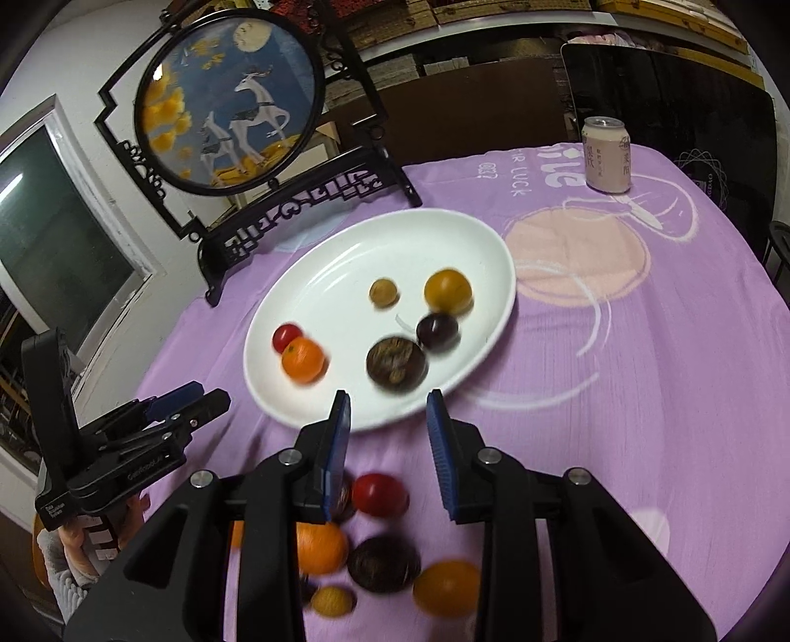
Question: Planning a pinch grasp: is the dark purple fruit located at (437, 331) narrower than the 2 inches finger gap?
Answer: Yes

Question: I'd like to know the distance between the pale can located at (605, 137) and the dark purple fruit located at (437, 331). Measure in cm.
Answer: Estimated: 30.4 centimeters.

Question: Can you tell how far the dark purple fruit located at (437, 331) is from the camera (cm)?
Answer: Maybe 20.7 centimeters.

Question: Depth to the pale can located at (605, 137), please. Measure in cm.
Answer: About 23.3 centimeters from the camera.

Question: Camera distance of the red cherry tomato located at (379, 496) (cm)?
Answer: Its depth is about 15.0 centimeters.

